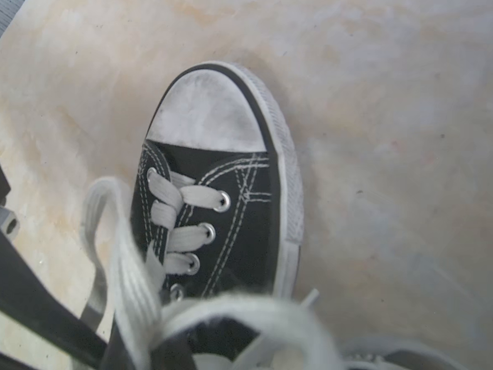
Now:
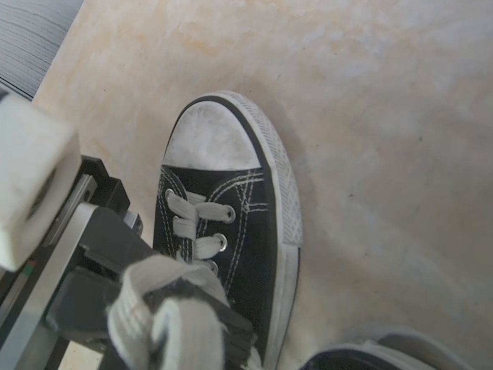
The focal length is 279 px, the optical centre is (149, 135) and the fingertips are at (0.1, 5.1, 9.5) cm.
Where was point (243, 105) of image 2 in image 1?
[250, 78]
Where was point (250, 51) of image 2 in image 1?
[253, 24]
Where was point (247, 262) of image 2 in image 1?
[238, 260]
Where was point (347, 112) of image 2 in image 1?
[360, 100]
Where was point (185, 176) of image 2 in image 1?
[172, 154]
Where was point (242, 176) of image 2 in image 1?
[245, 159]
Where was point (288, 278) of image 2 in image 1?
[287, 280]
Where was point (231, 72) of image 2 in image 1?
[228, 44]
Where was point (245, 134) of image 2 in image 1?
[251, 111]
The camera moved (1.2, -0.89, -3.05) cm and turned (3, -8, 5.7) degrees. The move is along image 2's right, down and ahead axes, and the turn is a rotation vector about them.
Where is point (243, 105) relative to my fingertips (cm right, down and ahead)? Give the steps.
Match in image 1: (250, 78)
Lens distortion: small
Without the rotation = (250, 78) rotated by (-3, 8, -5.7) degrees = (289, 78)
Disparity in x = 289 - 243 = 46 px
Pixels from centre = 289 - 149 = 140 px
Depth = (focal length * move right - pixels from centre * move ahead) / disparity = (279 * 1.2 - 140 * (-3.05)) / 46 = (334.8 - (-427)) / 46 = 761.8 / 46 = 16.6 cm
Right of the camera: about 5.6 cm
Down from the camera: about -1.6 cm
From the fingertips = (right, down, depth) - fingertips = (5.6, -1.6, 16.6) - (0.1, 5.1, 9.5) = (5.5, -6.7, 7.1) cm
Would the fingertips close on that exact spot? no
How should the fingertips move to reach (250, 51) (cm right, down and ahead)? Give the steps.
Match in image 1: (253, 24)
Lens distortion: small
Without the rotation = (253, 24) rotated by (-3, 8, -5.7) degrees = (286, 22)
Disparity in x = 286 - 250 = 36 px
Pixels from centre = 286 - 149 = 137 px
Depth = (focal length * move right - pixels from centre * move ahead) / disparity = (279 * 1.2 - 137 * (-3.05)) / 36 = (334.8 - (-417.85)) / 36 = 752.65 / 36 = 20.9 cm
Right of the camera: about 7.6 cm
Down from the camera: about -5.8 cm
From the fingertips = (right, down, depth) - fingertips = (7.6, -5.8, 20.9) - (0.1, 5.1, 9.5) = (7.5, -10.9, 11.4) cm
Would the fingertips close on that exact spot? no
